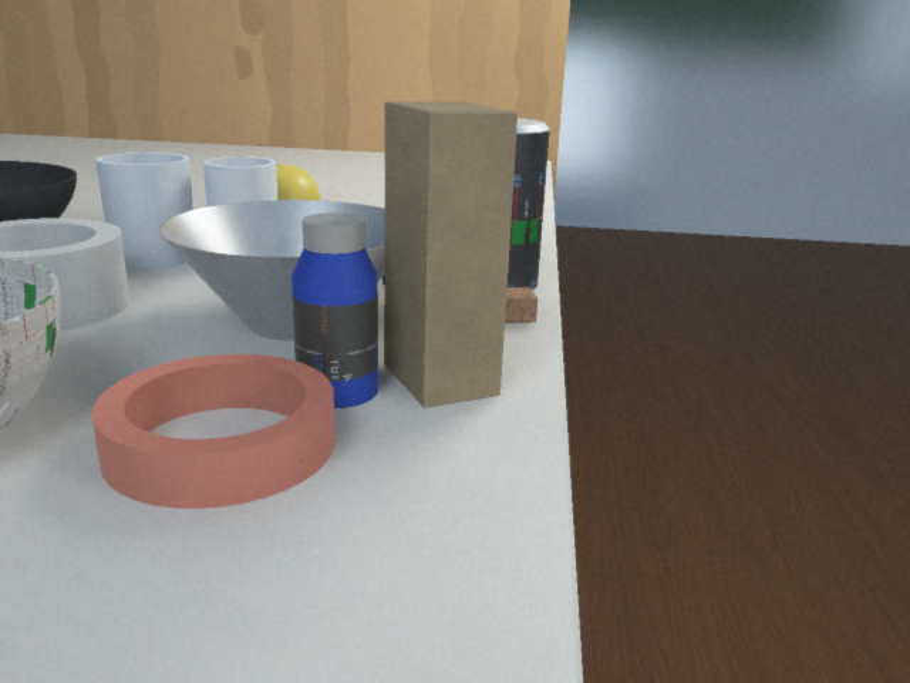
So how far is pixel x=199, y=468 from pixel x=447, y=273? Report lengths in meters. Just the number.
0.143

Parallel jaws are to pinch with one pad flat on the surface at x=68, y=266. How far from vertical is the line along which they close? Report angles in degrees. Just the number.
90

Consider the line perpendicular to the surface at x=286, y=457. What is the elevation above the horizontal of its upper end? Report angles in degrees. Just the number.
0

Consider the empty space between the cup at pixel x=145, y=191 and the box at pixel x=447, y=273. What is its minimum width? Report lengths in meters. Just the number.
0.257

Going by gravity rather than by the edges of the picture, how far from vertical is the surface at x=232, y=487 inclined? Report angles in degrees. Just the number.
0

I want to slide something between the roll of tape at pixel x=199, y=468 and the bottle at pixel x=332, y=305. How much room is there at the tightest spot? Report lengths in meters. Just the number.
0.004

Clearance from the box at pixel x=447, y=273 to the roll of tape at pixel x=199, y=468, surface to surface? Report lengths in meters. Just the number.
0.049

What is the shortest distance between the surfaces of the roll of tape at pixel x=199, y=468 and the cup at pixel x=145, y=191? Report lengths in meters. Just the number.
0.252

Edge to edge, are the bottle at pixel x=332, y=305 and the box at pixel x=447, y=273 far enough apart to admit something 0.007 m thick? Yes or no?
yes

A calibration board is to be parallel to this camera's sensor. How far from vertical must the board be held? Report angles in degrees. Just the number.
21

